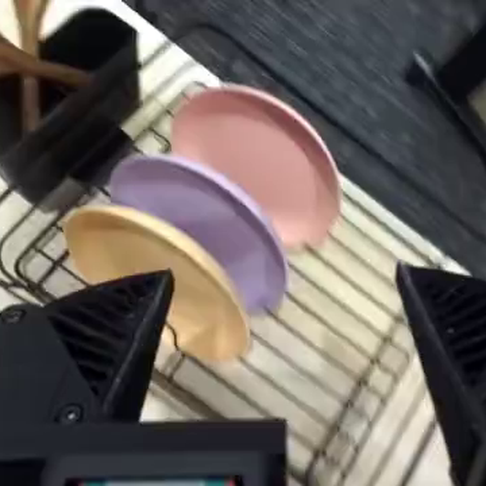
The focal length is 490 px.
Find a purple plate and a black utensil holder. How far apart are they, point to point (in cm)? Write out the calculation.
Purple plate: pixel (162, 184), depth ≈ 38.8 cm
Black utensil holder: pixel (76, 143), depth ≈ 42.2 cm
Gap in the image plane ≈ 9.0 cm
Depth gap = 42.2 - 38.8 = 3.4 cm
Total distance = √(gap in the image plane² + depth gap²) = √(9.0² + 3.4²) = 9.6 cm
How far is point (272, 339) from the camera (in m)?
0.493
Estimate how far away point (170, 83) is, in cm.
54.2
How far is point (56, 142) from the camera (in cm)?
39.2
